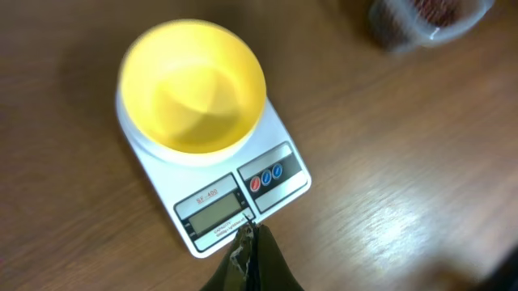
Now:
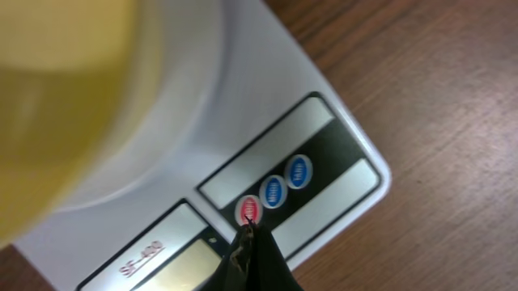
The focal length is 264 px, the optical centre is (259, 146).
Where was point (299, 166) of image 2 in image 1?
[277, 168]
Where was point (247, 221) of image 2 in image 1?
[254, 188]
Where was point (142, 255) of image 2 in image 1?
[208, 194]
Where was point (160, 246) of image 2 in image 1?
[216, 191]
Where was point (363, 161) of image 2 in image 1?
[301, 171]
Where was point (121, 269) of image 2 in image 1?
[197, 199]
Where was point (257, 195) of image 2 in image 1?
[260, 177]
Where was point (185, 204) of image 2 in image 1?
[231, 175]
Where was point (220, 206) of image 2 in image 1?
[244, 179]
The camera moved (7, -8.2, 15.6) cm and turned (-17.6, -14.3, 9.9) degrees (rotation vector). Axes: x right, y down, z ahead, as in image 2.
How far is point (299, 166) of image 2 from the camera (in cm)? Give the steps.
Match in image 1: (277, 168)
Lens distortion: small
Corrected for the turn = (277, 168) rotated by (17.6, 14.3, -9.9) degrees = (344, 75)
Parallax in y = 75 − 166 = -91 px
Pixels from centre = 75 − 146 = -71 px
Depth = (focal length × move down − pixels from centre × move ahead) / parallax = (264 × (-8.2) − (-71) × 15.6) / (-91) = (-2164.8 − (-1107.6)) / (-91) = -1057.2 / (-91) = 11.6 cm
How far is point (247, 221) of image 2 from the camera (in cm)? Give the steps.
Match in image 1: (254, 188)
Lens distortion: small
Corrected for the turn = (254, 188) rotated by (17.6, 14.3, -9.9) degrees = (322, 101)
Parallax in y = 101 − 221 = -120 px
Pixels from centre = 101 − 146 = -45 px
Depth = (focal length × move down − pixels from centre × move ahead) / parallax = (264 × (-8.2) − (-45) × 15.6) / (-120) = (-2164.8 − (-702)) / (-120) = -1462.8 / (-120) = 12.2 cm
